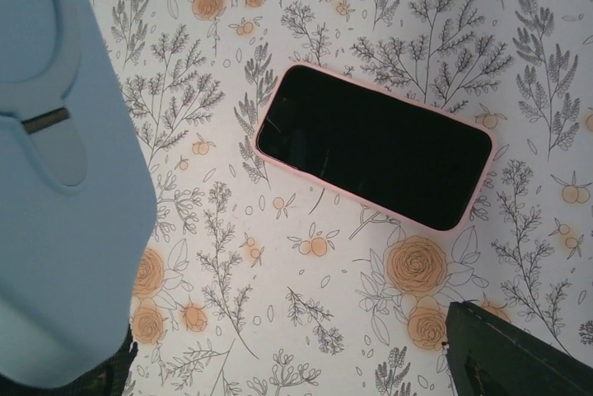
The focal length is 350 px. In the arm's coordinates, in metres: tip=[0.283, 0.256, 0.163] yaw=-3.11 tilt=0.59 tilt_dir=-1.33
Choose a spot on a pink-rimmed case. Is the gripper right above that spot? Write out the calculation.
Pink-rimmed case: at (365, 86)
Going straight down, the gripper lands at: (326, 278)
Error right in the picture ≈ 0.031 m
Error up in the picture ≈ 0.135 m
Picture right, in the arm's axes = (cos(yaw), sin(yaw)) = (cos(-3.11), sin(-3.11)) = (-1.000, -0.032)
Picture up, in the arm's axes = (-sin(yaw), cos(yaw)) = (0.032, -1.000)
Move = error right × picture right + error up × picture up = 0.031 × (-1.000, -0.032) + 0.135 × (0.032, -1.000) = (-0.027, -0.136) m
Goal = tip + move = (0.283, 0.256) + (-0.027, -0.136) = (0.256, 0.120) m
Distance to move = √((-0.027)² + (-0.136)²) = 0.139 m
Lined up (within 0.02 m)? 0.139 ≥ 0.02, so no
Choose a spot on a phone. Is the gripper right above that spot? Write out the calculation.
Phone: at (392, 152)
Going straight down, the gripper lands at: (326, 278)
Error right in the picture ≈ 0.046 m
Error up in the picture ≈ 0.084 m
Picture right, in the arm's axes = (cos(yaw), sin(yaw)) = (cos(-3.11), sin(-3.11)) = (-1.000, -0.032)
Picture up, in the arm's axes = (-sin(yaw), cos(yaw)) = (0.032, -1.000)
Move = error right × picture right + error up × picture up = 0.046 × (-1.000, -0.032) + 0.084 × (0.032, -1.000) = (-0.043, -0.085) m
Goal = tip + move = (0.283, 0.256) + (-0.043, -0.085) = (0.240, 0.171) m
Distance to move = √((-0.043)² + (-0.085)²) = 0.095 m
Lined up (within 0.02 m)? 0.095 ≥ 0.02, so no
